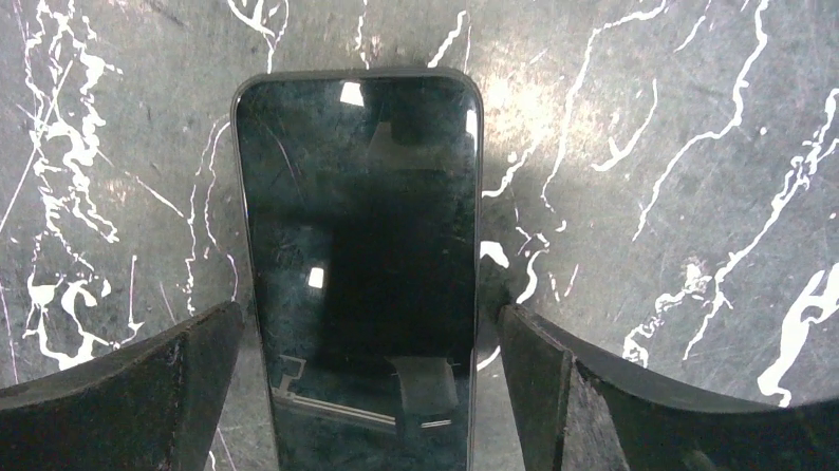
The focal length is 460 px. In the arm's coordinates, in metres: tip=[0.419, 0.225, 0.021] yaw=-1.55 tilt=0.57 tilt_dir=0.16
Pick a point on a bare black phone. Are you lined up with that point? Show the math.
Bare black phone: at (360, 265)
Spot straight below the gripper: (367, 312)
Error right in the picture ≈ -0.001 m
Error up in the picture ≈ 0.017 m
Picture right, in the arm's axes = (cos(yaw), sin(yaw)) = (cos(-1.55), sin(-1.55)) = (0.021, -1.000)
Picture up, in the arm's axes = (-sin(yaw), cos(yaw)) = (1.000, 0.021)
Move = error right · picture right + error up · picture up = -0.001 · (0.021, -1.000) + 0.017 · (1.000, 0.021) = (0.017, 0.001) m
Target = tip + move = (0.419, 0.225) + (0.017, 0.001) = (0.436, 0.226) m
Distance to move = √(0.017² + 0.001²) = 0.017 m
Lined up (within 0.02 m)? 0.017 < 0.02, so yes
